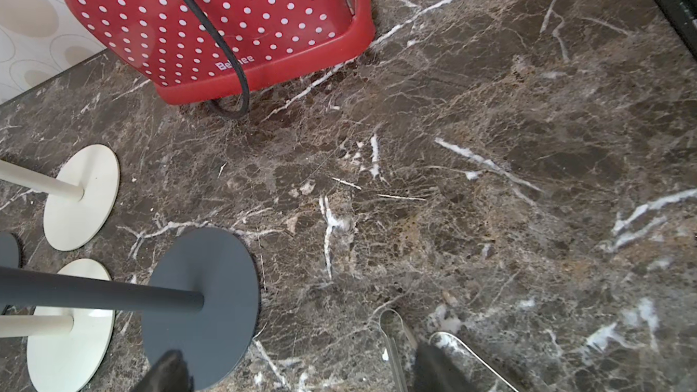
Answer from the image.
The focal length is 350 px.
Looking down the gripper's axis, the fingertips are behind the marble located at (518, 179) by 174 millimeters.
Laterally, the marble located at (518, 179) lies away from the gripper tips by 165 millimeters to the right.
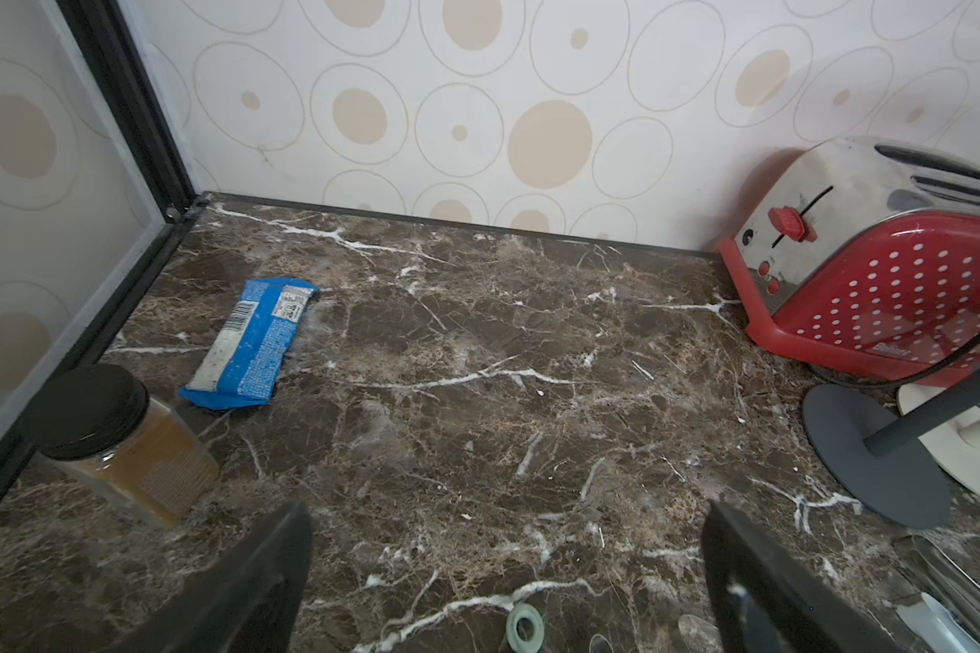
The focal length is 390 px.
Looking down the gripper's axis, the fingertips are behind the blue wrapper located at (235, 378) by 185 millimeters.
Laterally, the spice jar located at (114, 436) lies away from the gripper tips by 190 millimeters to the left.
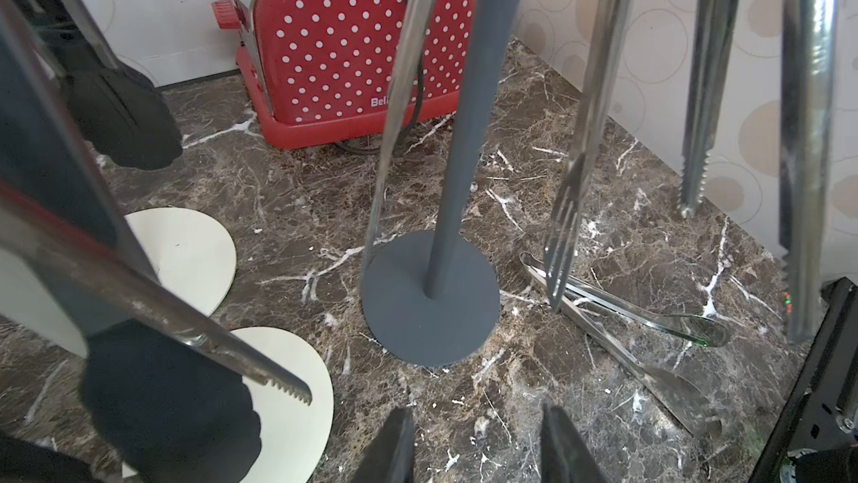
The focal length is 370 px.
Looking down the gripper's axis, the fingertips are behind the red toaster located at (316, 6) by 323 millimeters.
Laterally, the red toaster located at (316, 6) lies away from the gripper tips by 146 millimeters to the left.
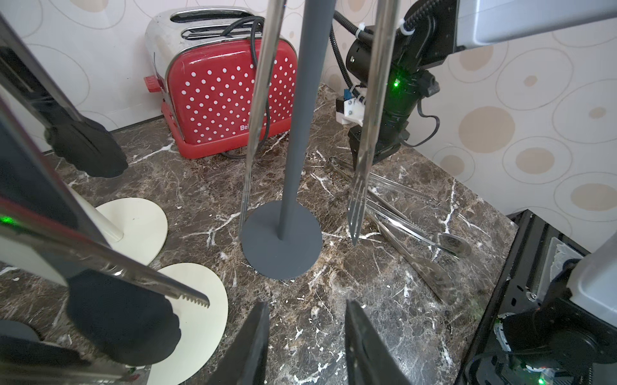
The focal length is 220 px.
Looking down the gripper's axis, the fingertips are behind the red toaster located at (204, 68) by 317 millimeters.
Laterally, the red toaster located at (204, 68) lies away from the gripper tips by 157 millimeters to the left.
